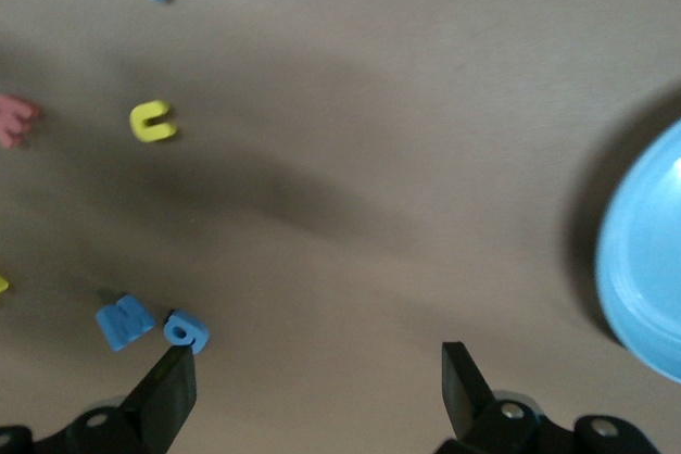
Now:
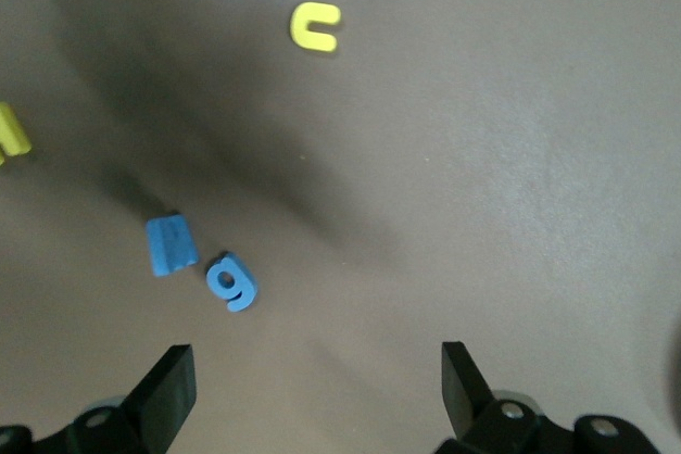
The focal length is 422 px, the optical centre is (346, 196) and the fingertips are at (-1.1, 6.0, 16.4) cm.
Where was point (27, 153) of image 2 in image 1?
[6, 289]
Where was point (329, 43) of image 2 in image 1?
[165, 131]
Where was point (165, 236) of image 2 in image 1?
[115, 318]
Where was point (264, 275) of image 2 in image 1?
[211, 319]
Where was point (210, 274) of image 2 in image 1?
[165, 330]
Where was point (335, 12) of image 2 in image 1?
[158, 105]
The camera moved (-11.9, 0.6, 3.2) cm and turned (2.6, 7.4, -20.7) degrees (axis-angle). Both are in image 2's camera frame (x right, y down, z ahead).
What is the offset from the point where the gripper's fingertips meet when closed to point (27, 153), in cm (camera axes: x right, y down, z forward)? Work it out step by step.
Match in image 1: (6, 289)
Lens distortion: small
With the camera's turn undone = (6, 289) rotated by (-2.6, -7.4, 20.7) degrees = (-113, 168)
Disparity in x = -113 - 27 = -140 px
Pixels from centre = -113 - 346 = -459 px
Depth = (focal length · move right - pixels from centre · move ahead) / disparity = (422 · (-11.9) - (-459) · 3.2) / (-140) = (-5021.8 - (-1468.8)) / (-140) = -3553 / (-140) = 25.4 cm
Right of the camera ≈ -19.5 cm
Down from the camera ≈ -2.6 cm
From the fingertips = (right, down, depth) - fingertips = (-19.5, -2.6, 25.4) - (-1.1, 6.0, 16.4) = (-18.4, -8.6, 9.0) cm
Is that point where the fingertips would close? no
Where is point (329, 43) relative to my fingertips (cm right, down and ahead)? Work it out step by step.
Match in image 1: (165, 131)
Lens distortion: small
With the camera's turn undone = (165, 131) rotated by (-2.6, -7.4, 20.7) degrees = (134, 74)
Disparity in x = 134 - 329 = -195 px
Pixels from centre = 134 - 346 = -212 px
Depth = (focal length · move right - pixels from centre · move ahead) / disparity = (422 · (-11.9) - (-212) · 3.2) / (-195) = (-5021.8 - (-678.4)) / (-195) = -4343.4 / (-195) = 22.3 cm
Right of the camera = (x - centre x) · depth / focal length = (329 - 346) · 22.3 / 422 = -0.9 cm
Down from the camera = (y - centre y) · depth / focal length = (43 - 196) · 22.3 / 422 = -8.1 cm
From the fingertips = (right, down, depth) - fingertips = (-0.9, -8.1, 22.3) - (-1.1, 6.0, 16.4) = (0.2, -14.1, 5.9) cm
Is that point where the fingertips would close? no
